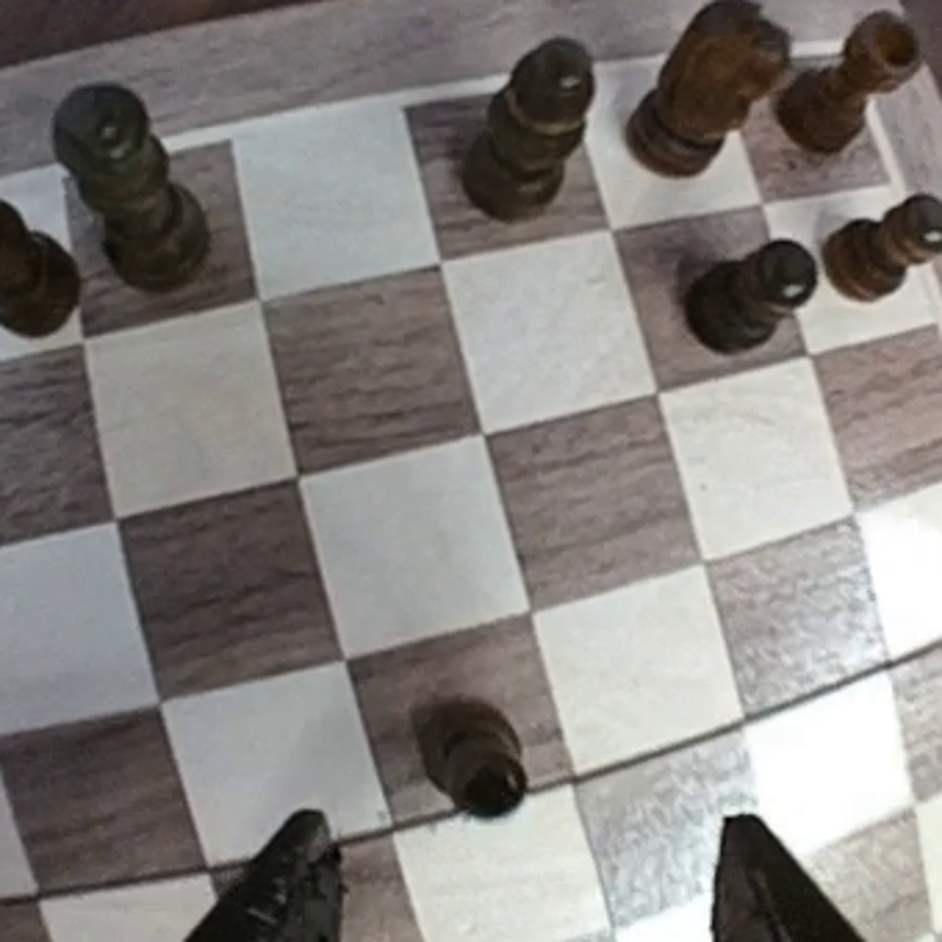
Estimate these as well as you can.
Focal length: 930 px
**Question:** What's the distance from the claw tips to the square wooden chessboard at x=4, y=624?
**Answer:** 3.7 in

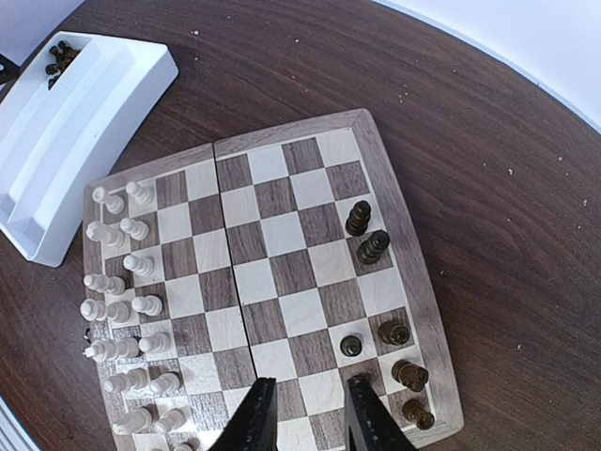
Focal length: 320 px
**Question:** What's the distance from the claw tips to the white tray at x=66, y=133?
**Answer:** 14.9 in

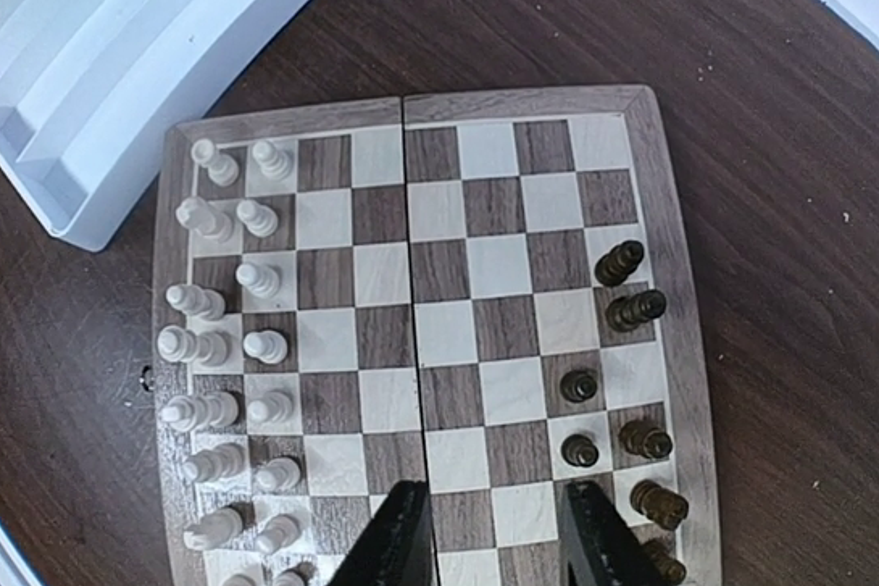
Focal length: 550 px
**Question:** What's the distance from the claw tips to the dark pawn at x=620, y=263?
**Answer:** 6.3 in

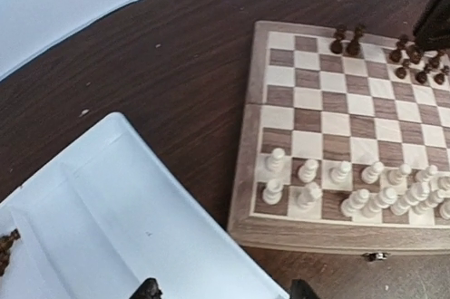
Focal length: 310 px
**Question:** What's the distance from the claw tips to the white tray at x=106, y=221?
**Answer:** 9.2 in

